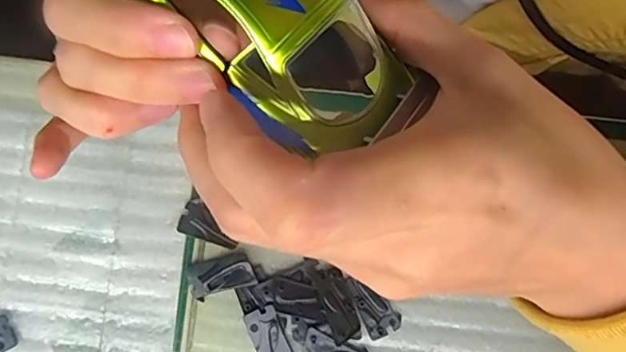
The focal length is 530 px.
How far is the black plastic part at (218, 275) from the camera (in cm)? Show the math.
Edges: (190, 284), (252, 265)
Physical size ≈ 3.2 cm
Size in the image = sqrt((252 - 190)^2 + (284 - 265)^2) = 65 px
Depth = focal length * physical size / size in the image = 530 * 3.2 / 65 = 26.1 cm
